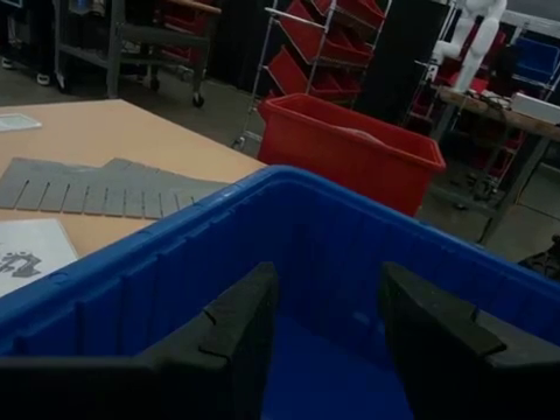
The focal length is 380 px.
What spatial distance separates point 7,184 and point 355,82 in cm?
347.2

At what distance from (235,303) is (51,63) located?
3.999m

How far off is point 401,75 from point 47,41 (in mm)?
3164

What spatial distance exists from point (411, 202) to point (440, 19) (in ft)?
10.022

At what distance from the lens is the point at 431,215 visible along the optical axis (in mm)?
3079

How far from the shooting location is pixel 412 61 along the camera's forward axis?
11.594 ft

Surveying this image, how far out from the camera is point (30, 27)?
3185 mm

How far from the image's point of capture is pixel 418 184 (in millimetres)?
1065

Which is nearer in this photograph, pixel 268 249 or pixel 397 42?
pixel 268 249

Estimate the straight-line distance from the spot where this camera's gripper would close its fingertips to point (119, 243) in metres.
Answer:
0.178

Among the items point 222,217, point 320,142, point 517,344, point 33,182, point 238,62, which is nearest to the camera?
point 517,344

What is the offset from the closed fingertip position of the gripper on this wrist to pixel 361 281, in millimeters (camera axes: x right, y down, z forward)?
(79, 63, 322)

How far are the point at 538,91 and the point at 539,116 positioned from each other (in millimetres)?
1733

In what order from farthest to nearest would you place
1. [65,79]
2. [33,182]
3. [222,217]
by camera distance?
1. [65,79]
2. [33,182]
3. [222,217]

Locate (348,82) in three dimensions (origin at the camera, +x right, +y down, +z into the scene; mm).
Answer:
(657, -1221, 3590)

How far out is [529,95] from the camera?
3.585m

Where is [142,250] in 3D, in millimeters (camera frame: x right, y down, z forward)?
(-88, 26, 247)

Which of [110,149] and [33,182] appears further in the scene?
[110,149]

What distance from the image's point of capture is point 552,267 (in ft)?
1.712

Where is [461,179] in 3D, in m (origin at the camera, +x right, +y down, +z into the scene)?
(1.785, -0.304, 3.630)

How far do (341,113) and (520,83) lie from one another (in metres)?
3.139

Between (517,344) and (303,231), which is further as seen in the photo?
(303,231)

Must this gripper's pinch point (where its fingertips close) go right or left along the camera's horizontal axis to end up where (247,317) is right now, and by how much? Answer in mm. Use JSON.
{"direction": "left", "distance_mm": 20}

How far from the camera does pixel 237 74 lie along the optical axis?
5.071 metres

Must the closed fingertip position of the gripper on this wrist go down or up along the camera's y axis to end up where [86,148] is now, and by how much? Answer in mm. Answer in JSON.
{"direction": "up", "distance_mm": 157}

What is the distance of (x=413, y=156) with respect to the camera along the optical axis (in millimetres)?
1041

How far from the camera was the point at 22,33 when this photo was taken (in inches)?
130.93
